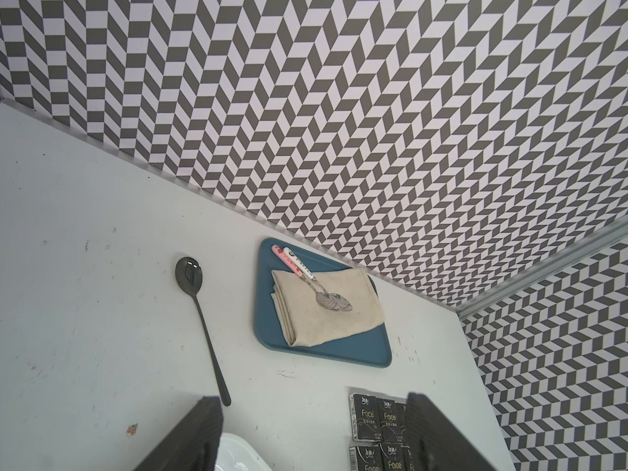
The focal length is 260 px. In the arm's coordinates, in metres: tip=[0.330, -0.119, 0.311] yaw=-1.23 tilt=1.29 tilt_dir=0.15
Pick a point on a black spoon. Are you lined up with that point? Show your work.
Black spoon: at (206, 326)
Spot straight below the gripper: below the picture
Offset right in the picture ≈ 0.027 m
Offset up in the picture ≈ 0.166 m
Picture right, in the arm's axes = (cos(yaw), sin(yaw)) = (cos(-1.23), sin(-1.23)) = (0.334, -0.942)
Picture up, in the arm's axes = (-sin(yaw), cos(yaw)) = (0.942, 0.334)
Move = offset right × picture right + offset up × picture up = 0.027 × (0.334, -0.942) + 0.166 × (0.942, 0.334) = (0.165, 0.030) m
Goal = tip + move = (0.330, -0.119) + (0.165, 0.030) = (0.495, -0.089) m
Distance to move = √(0.165² + 0.030²) = 0.168 m
Lined up (within 0.02 m)? 0.168 ≥ 0.02, so no
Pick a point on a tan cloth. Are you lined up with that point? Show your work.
Tan cloth: at (329, 326)
Spot straight below the gripper: below the picture
Offset right in the picture ≈ 0.244 m
Offset up in the picture ≈ 0.214 m
Picture right, in the arm's axes = (cos(yaw), sin(yaw)) = (cos(-1.23), sin(-1.23)) = (0.334, -0.942)
Picture up, in the arm's axes = (-sin(yaw), cos(yaw)) = (0.942, 0.334)
Move = offset right × picture right + offset up × picture up = 0.244 × (0.334, -0.942) + 0.214 × (0.942, 0.334) = (0.283, -0.158) m
Goal = tip + move = (0.330, -0.119) + (0.283, -0.158) = (0.613, -0.277) m
Distance to move = √(0.283² + (-0.158)²) = 0.324 m
Lined up (within 0.02 m)? 0.324 ≥ 0.02, so no
